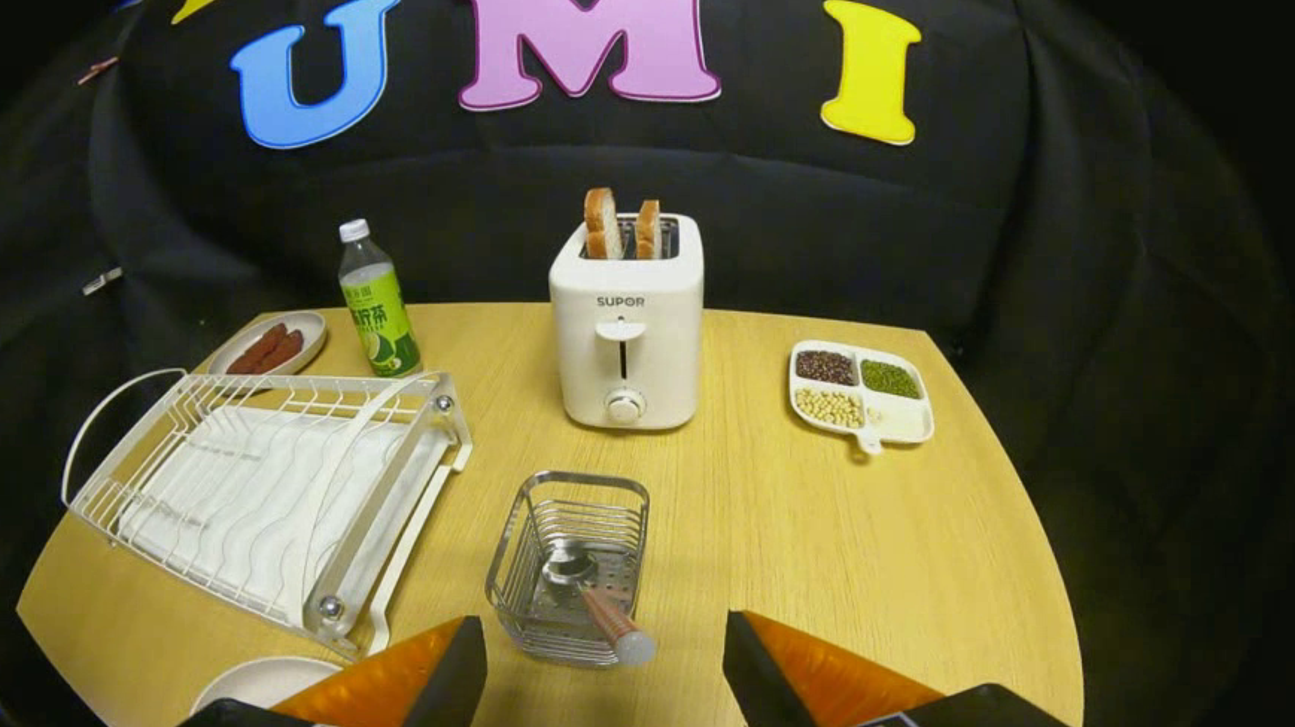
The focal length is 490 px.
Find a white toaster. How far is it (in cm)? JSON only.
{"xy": [625, 301], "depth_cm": 33.8}
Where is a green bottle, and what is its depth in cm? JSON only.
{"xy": [373, 294], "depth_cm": 42.6}
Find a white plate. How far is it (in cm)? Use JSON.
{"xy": [300, 319], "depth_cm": 62.3}
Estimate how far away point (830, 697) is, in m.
0.085
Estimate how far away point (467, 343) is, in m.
0.569
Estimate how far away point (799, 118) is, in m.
0.489
